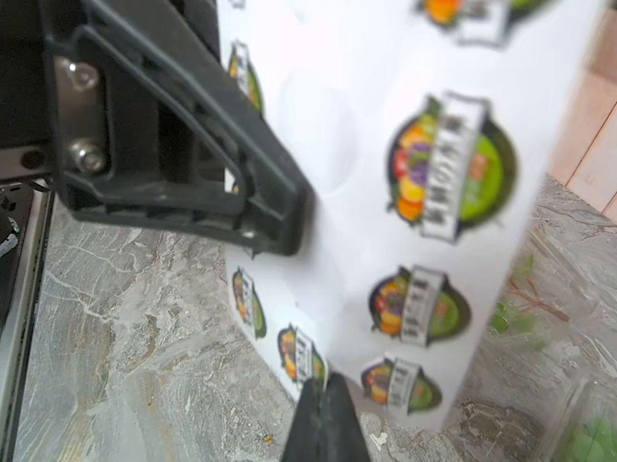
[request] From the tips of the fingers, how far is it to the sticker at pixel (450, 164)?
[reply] approximately 6.6 centimeters
